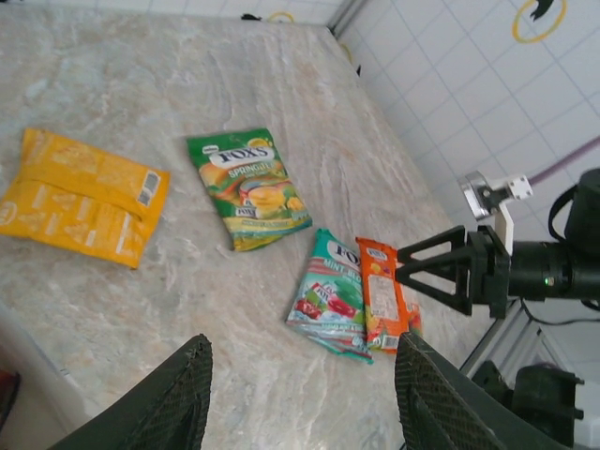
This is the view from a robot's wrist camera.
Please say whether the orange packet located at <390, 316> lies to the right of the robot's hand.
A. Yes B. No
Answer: A
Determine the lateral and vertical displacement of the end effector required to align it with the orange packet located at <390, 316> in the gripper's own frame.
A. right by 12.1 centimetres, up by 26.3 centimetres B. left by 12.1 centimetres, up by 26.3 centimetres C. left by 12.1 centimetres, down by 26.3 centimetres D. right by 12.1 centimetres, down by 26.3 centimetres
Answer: D
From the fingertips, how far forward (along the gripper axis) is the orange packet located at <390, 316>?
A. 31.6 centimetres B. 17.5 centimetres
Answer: A
